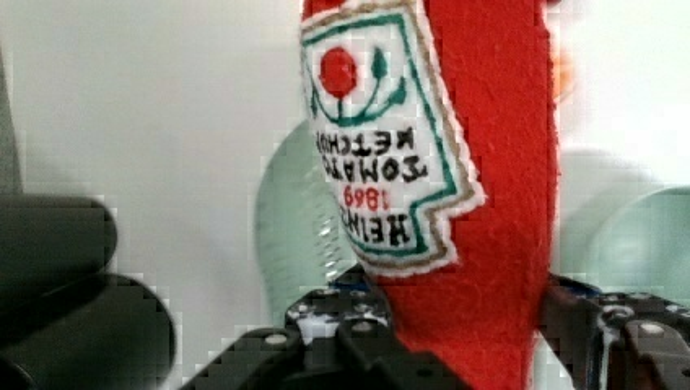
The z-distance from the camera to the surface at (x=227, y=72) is 14.5 in.
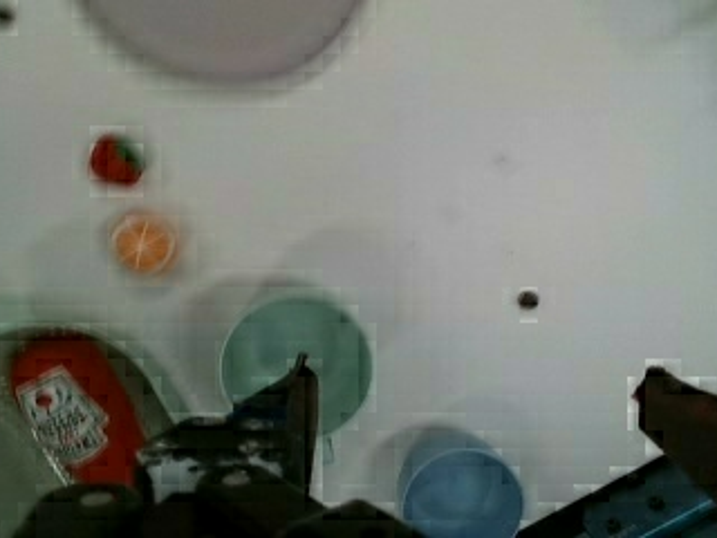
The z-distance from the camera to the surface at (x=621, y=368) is 21.3 in.
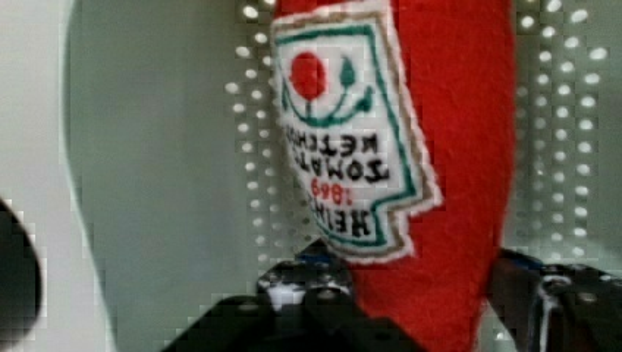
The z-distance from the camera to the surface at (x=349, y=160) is 4.7 in.
